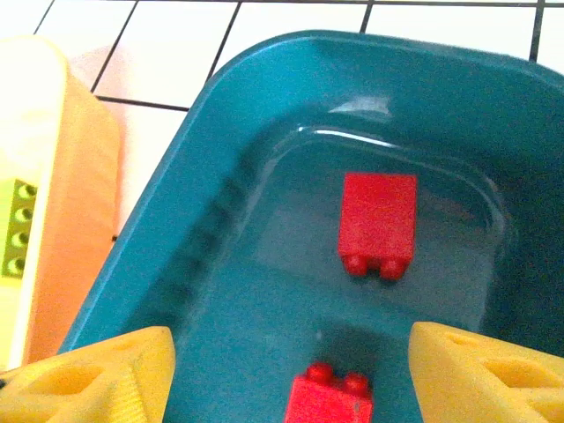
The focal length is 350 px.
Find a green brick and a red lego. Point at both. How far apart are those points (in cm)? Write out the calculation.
Green brick: pixel (16, 194), depth ≈ 21.1 cm
Red lego: pixel (376, 231), depth ≈ 15.2 cm
Offset in the image plane ≈ 20.5 cm
Depth offset = 21.1 − 15.2 = 5.9 cm
Straight-line distance = √(offset in the image plane² + depth offset²) = √(20.5² + 5.9²) = 21.3 cm
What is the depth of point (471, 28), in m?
0.210
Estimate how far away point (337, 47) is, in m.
0.152
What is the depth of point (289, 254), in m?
0.189
